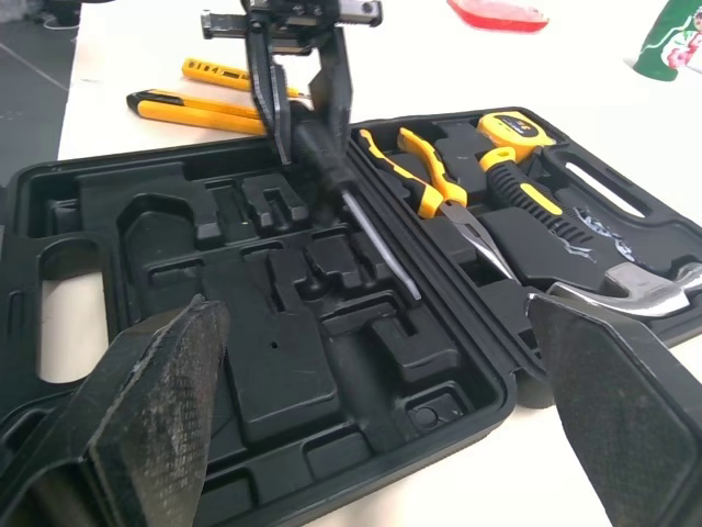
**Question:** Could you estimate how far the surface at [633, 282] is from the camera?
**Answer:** 23.5 cm

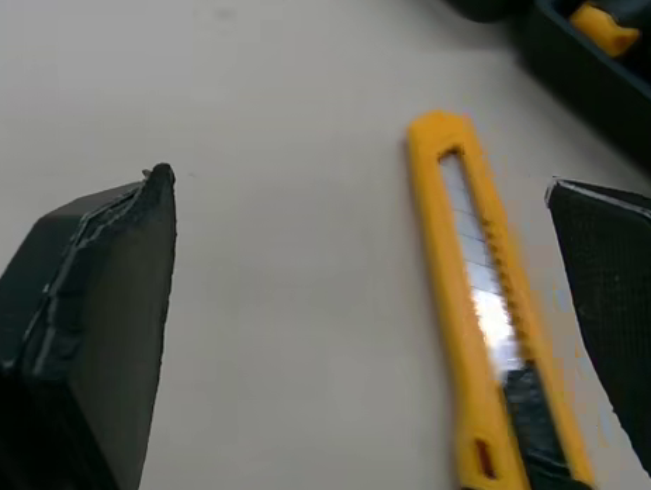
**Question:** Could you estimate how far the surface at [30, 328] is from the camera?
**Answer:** 5.6 cm

